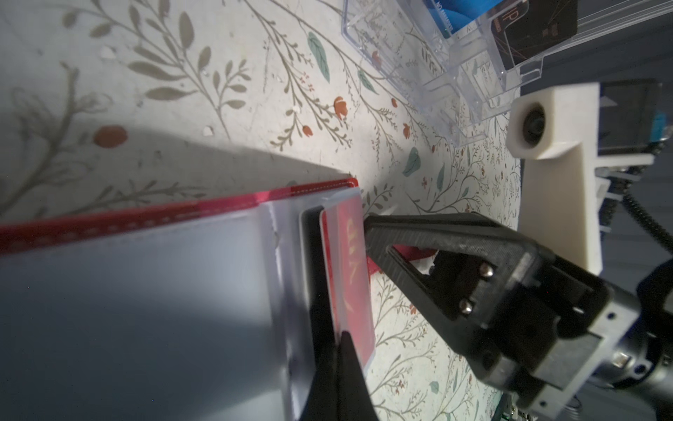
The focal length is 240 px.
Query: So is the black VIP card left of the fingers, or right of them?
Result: Right.
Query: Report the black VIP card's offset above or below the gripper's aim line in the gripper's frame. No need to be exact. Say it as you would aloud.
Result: Five inches up.
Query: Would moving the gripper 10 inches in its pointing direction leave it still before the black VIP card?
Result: No.
